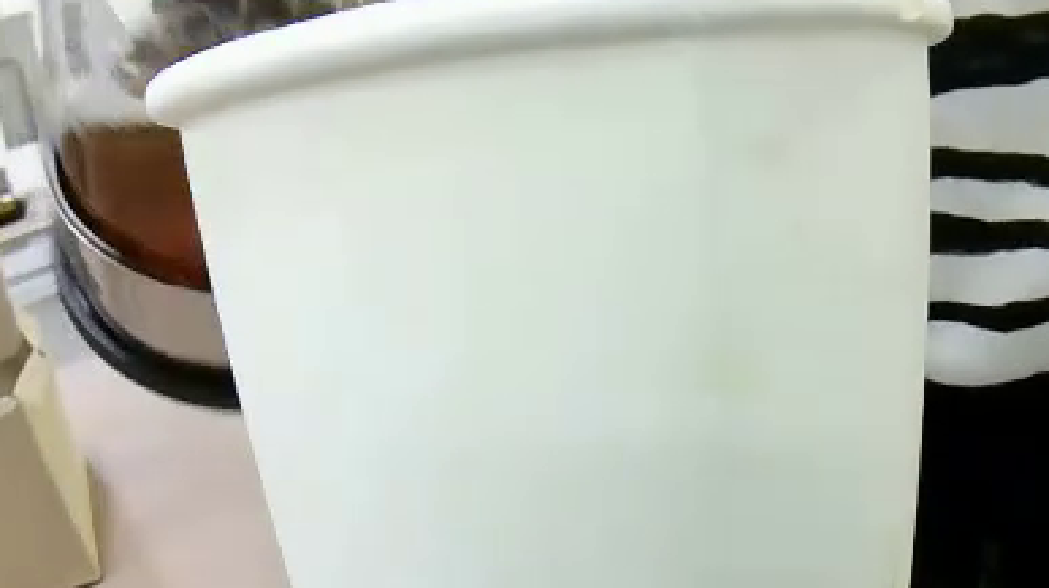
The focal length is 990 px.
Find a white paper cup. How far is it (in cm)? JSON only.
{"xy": [567, 247], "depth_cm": 7.1}
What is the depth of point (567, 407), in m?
0.075
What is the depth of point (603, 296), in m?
0.072
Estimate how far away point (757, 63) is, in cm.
6.8
